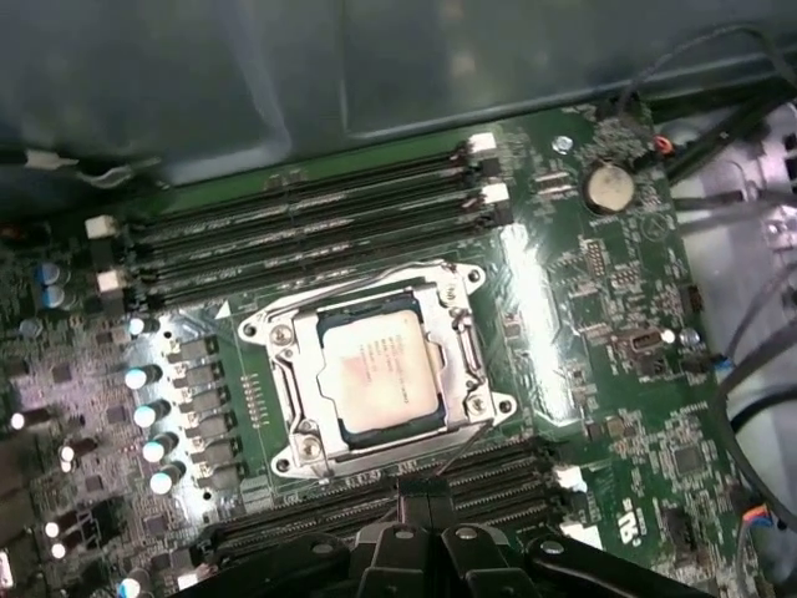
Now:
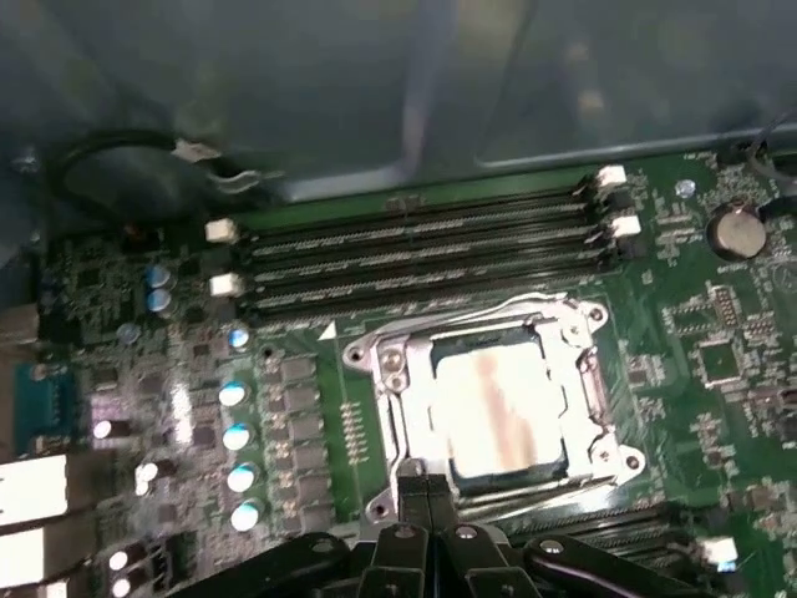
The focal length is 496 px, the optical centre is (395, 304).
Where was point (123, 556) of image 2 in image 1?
[55, 526]
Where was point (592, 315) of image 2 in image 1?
[470, 277]
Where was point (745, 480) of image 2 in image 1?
[604, 412]
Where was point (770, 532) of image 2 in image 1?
[622, 453]
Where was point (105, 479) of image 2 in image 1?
[32, 460]
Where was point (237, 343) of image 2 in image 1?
[135, 330]
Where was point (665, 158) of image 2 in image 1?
[544, 114]
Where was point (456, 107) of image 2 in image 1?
[307, 97]
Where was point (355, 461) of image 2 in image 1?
[258, 425]
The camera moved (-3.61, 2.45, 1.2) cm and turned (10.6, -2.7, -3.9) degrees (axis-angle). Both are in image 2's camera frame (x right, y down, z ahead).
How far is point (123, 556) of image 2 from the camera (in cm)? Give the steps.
Match in image 1: (55, 526)
Lens distortion: small
With the camera's turn undone = (55, 526) rotated by (-10.6, 2.7, 3.9) degrees = (38, 612)
Shift in x = 38 − 123 = -85 px
Pixels from centre = 38 − 395 = -357 px
Depth = (focal length × move right − pixels from centre × move ahead) ÷ shift = (496 × (-3.61) − (-357) × 1.2) ÷ (-85) = (-1790.56 − (-428.4)) ÷ (-85) = -1362.16 ÷ (-85) = 16.0 cm
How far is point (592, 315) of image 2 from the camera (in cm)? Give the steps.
Match in image 1: (470, 277)
Lens distortion: small
With the camera's turn undone = (470, 277) rotated by (-10.6, 2.7, 3.9) degrees = (493, 375)
Shift in x = 493 − 592 = -99 px
Pixels from centre = 493 − 395 = 98 px
Depth = (focal length × move right − pixels from centre × move ahead) ÷ shift = (496 × (-3.61) − 98 × 1.2) ÷ (-99) = (-1790.56 − 117.6) ÷ (-99) = -1908.16 ÷ (-99) = 19.3 cm
